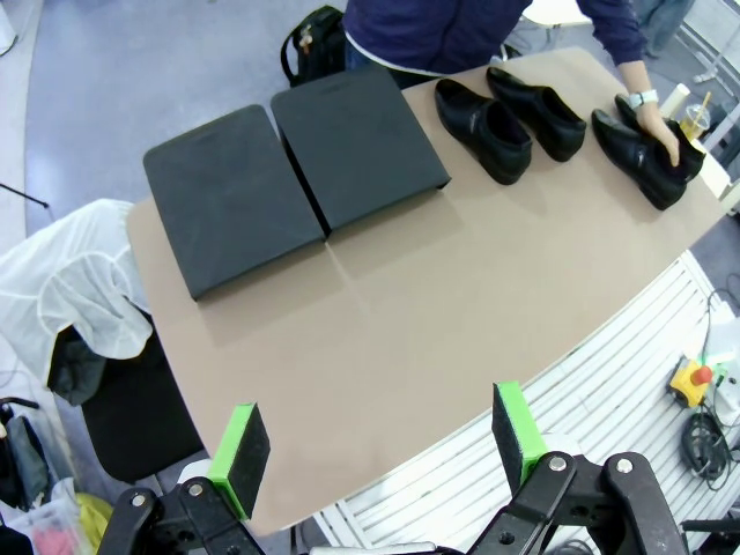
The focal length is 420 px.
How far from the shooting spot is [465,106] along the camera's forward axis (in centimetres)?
72.8

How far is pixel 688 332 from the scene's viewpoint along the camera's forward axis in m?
0.784

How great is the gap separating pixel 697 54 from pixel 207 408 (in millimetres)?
4565

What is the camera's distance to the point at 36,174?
179.9 cm

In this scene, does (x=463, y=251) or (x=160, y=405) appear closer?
(x=463, y=251)

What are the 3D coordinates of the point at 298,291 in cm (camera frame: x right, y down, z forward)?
(-11.5, 1.0, 63.4)

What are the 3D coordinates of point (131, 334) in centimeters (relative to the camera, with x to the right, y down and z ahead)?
(-67.6, 13.7, 103.0)

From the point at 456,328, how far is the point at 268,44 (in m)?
2.317

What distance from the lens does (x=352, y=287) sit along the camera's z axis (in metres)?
0.641

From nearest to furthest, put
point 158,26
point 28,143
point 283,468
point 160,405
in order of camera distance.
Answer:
point 283,468 < point 160,405 < point 28,143 < point 158,26

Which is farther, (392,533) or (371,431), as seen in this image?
(392,533)

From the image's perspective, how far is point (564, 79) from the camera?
867 millimetres

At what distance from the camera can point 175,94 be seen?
201.3 cm

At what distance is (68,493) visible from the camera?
1.069 meters

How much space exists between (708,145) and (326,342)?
2.518 m

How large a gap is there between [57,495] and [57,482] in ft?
0.234

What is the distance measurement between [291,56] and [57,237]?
182.9 cm

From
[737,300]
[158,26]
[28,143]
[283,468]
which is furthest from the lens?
[158,26]

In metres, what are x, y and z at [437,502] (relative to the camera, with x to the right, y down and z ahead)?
(0.109, 0.374, 0.653)

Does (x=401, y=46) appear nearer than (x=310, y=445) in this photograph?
No

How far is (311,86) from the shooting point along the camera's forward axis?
0.638 meters

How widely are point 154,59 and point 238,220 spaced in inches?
93.65

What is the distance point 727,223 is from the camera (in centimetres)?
186.3
